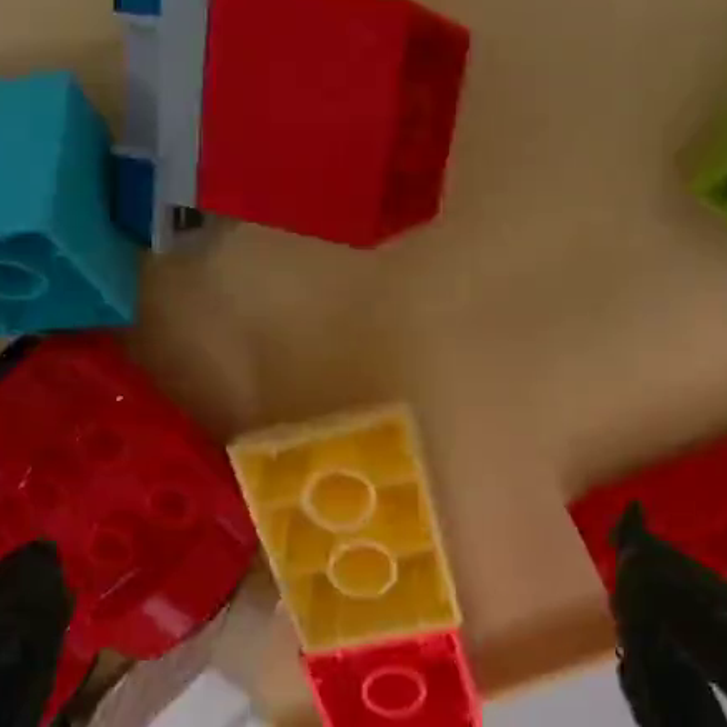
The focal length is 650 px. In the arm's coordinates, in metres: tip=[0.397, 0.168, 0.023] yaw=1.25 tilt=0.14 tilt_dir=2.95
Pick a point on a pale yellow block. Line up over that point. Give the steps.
Pale yellow block: pixel (335, 486)
Going straight down, the gripper lands at: (342, 488)
Gap right in the image ≈ -0.001 m
Gap up in the image ≈ 0.000 m
Image right, in the arm's axes = (cos(yaw), sin(yaw)) = (cos(1.25), sin(1.25)) = (0.315, 0.949)
Image up, in the arm's axes = (-sin(yaw), cos(yaw)) = (-0.949, 0.315)
Move = gap right × image right + gap up × image up = -0.001 × (0.315, 0.949) + 0.000 × (-0.949, 0.315) = (0.000, -0.001) m
New position = tip + move = (0.397, 0.168) + (0.000, -0.001) = (0.397, 0.167) m
Distance to move = √(0.000² + (-0.001)²) = 0.001 m
Lined up already (within 0.02 m)? 0.001 < 0.02, so yes
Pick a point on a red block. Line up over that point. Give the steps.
Red block: pixel (331, 87)
Going straight down, the gripper lands at: (342, 488)
Gap right in the image ≈ -0.001 m
Gap up in the image ≈ 0.066 m
Image right, in the arm's axes = (cos(yaw), sin(yaw)) = (cos(1.25), sin(1.25)) = (0.315, 0.949)
Image up, in the arm's axes = (-sin(yaw), cos(yaw)) = (-0.949, 0.315)
Move = gap right × image right + gap up × image up = -0.001 × (0.315, 0.949) + 0.066 × (-0.949, 0.315) = (-0.063, 0.020) m
New position = tip + move = (0.397, 0.168) + (-0.063, 0.020) = (0.334, 0.188) m
Distance to move = √((-0.063)² + 0.020²) = 0.066 m
Lined up already (within 0.02 m)? 0.066 ≥ 0.02, so no
